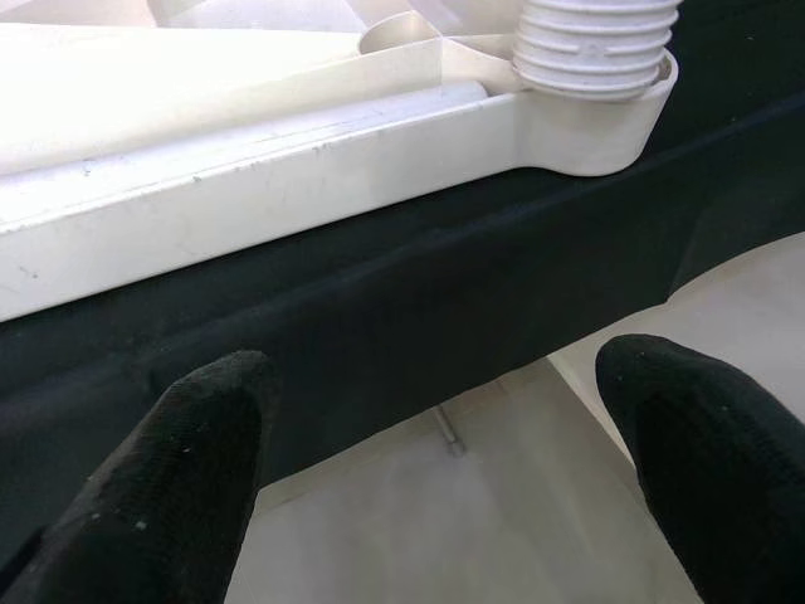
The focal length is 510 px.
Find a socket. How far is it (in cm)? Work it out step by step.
Position in the image: (591, 76)
Edge pixels: (513, 50), (666, 50)
Size in pixels = 666 − 513 = 153 px
Physical size ≈ 4.9 cm
Distance = focal length × physical size ÷ size in pixels = 510 × 4.9 ÷ 153 = 16.3 cm
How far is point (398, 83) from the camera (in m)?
0.230
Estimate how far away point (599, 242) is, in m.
0.235
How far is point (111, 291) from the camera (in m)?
0.191
